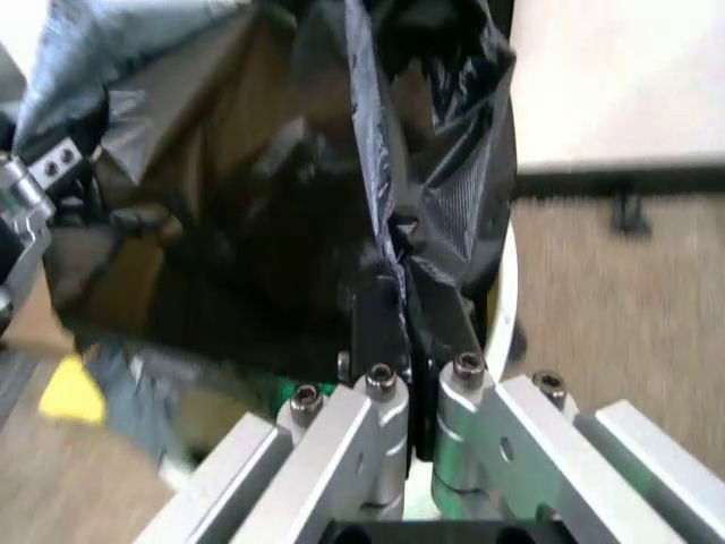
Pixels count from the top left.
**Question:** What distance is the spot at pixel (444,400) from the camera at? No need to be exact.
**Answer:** 0.09 m

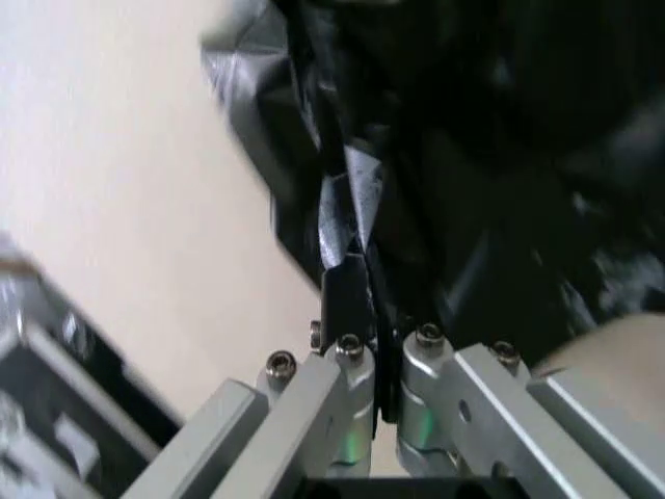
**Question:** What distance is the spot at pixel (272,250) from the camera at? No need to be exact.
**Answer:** 0.36 m

